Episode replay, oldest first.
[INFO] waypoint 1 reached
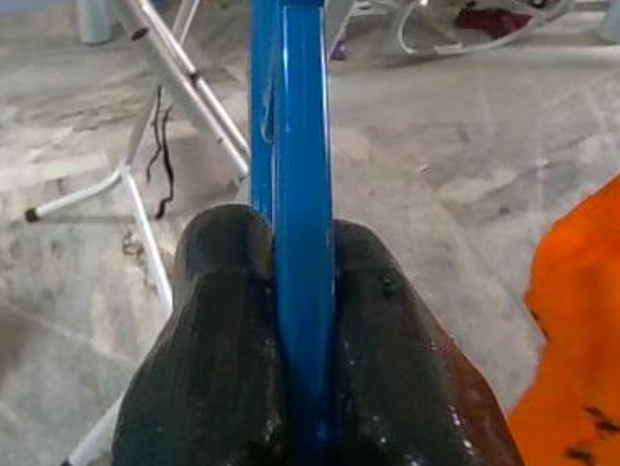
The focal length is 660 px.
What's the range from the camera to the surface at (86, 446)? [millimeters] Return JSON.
{"answer_mm": 862}
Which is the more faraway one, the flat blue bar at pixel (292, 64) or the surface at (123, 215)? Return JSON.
{"answer": "surface at (123, 215)"}
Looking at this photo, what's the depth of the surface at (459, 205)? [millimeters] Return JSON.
{"answer_mm": 1299}
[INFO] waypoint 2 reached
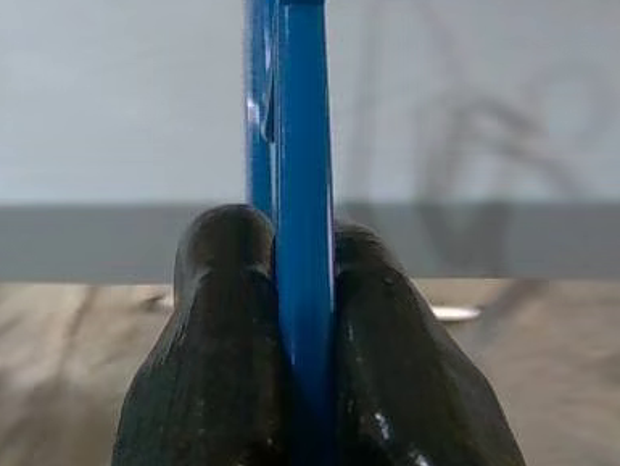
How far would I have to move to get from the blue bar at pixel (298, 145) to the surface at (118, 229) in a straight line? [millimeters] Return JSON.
{"answer_mm": 187}
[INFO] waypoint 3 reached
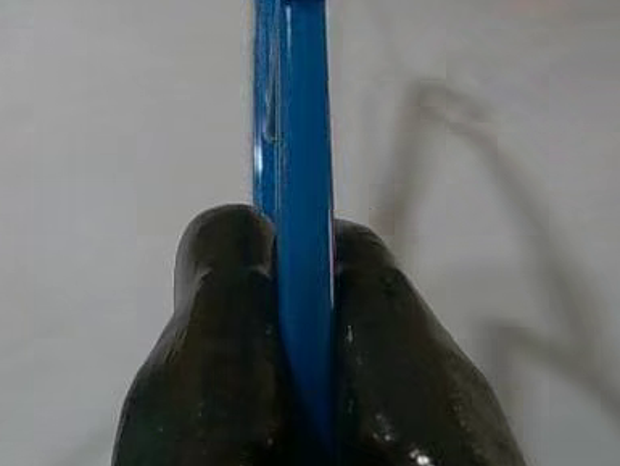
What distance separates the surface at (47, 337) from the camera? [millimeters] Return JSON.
{"answer_mm": 166}
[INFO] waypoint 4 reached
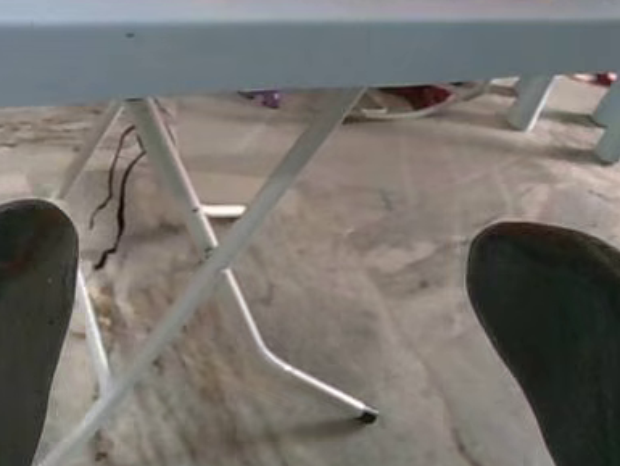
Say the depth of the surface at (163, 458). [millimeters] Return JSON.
{"answer_mm": 922}
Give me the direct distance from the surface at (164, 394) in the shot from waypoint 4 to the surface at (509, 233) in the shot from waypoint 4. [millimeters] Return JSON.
{"answer_mm": 962}
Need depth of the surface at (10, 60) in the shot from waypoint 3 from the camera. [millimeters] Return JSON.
{"answer_mm": 277}
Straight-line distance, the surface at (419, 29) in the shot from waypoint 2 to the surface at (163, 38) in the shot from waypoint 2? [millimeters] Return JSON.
{"answer_mm": 155}
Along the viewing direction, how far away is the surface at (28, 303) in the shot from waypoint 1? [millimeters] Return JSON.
{"answer_mm": 1070}
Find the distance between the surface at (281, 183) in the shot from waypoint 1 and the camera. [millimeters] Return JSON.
{"answer_mm": 74}
